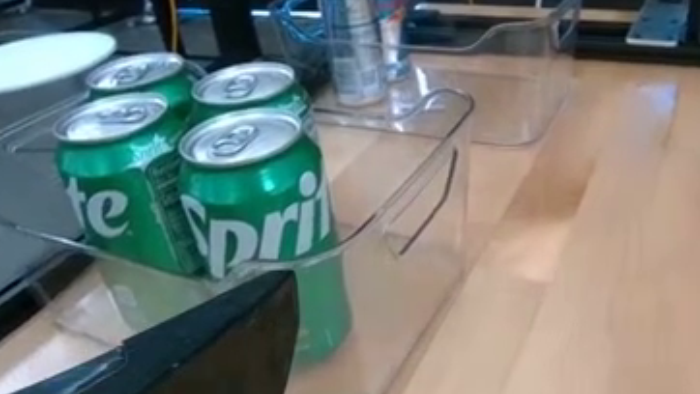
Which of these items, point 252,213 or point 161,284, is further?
point 161,284

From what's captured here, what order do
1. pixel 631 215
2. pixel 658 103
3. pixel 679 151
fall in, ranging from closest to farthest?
pixel 631 215, pixel 679 151, pixel 658 103

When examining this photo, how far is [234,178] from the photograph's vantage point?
0.905ft

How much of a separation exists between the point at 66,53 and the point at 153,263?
158.7cm

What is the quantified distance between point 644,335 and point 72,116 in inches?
12.51

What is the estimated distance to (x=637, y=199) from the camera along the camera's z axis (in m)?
0.416

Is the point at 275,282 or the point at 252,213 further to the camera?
the point at 252,213

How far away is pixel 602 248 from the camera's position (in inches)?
14.86

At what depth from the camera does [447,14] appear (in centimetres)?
56.8

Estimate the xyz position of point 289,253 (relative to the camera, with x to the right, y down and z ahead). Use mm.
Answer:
(-26, 26, 289)

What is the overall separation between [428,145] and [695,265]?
0.239 metres

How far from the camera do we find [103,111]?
34.3 centimetres

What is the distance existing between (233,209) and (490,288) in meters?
0.166

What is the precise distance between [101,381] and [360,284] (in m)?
0.210

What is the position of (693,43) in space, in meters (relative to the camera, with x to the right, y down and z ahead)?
(0.350, -0.158, 0.596)

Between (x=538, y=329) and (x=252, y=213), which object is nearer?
(x=252, y=213)

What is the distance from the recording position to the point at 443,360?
12.75 inches

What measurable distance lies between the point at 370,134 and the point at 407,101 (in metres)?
0.044

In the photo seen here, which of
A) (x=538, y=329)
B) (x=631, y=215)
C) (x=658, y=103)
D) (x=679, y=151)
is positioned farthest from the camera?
(x=658, y=103)

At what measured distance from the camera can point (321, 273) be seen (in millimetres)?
259

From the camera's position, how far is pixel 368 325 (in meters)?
0.303

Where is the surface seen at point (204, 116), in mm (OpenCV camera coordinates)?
(-74, -42, 337)

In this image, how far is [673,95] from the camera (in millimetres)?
540
